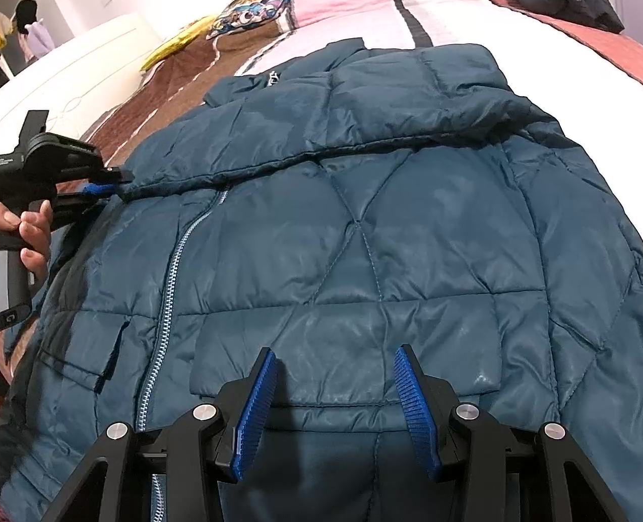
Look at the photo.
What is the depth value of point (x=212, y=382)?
About 13.0 centimetres
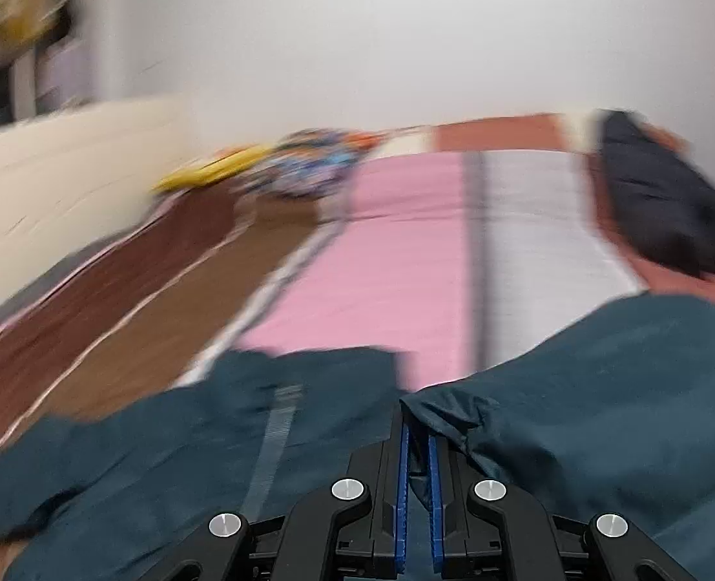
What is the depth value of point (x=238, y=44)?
About 142.4 centimetres
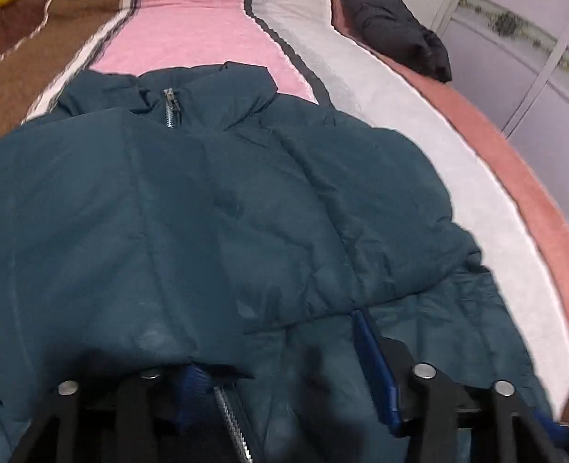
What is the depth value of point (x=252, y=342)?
About 15.7 centimetres
